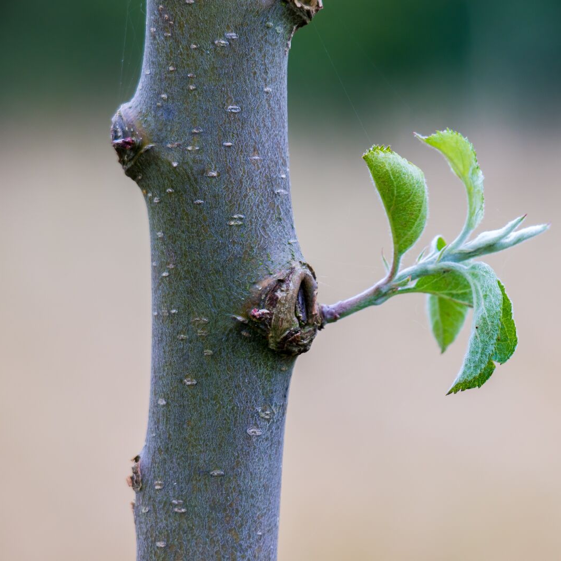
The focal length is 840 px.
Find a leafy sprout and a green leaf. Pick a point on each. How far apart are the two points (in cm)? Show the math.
Leafy sprout: pixel (444, 258), depth ≈ 20.9 cm
Green leaf: pixel (483, 327), depth ≈ 19.4 cm
Gap in the image plane ≈ 1.8 cm
Depth gap = 20.9 - 19.4 = 1.5 cm
Total distance = sqrt(gap in the image plane^2 + depth gap^2) = sqrt(1.8^2 + 1.5^2) = 2.3 cm
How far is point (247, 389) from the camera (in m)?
0.185
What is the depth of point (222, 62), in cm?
18.3
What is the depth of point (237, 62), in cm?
18.4
